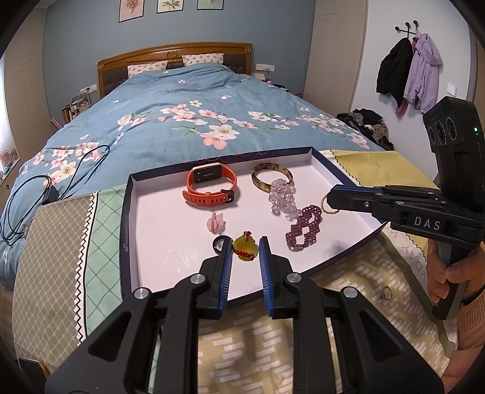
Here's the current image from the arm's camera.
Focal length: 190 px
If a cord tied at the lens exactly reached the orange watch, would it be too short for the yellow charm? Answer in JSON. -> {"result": "no"}
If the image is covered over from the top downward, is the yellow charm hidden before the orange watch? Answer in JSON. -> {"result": "no"}
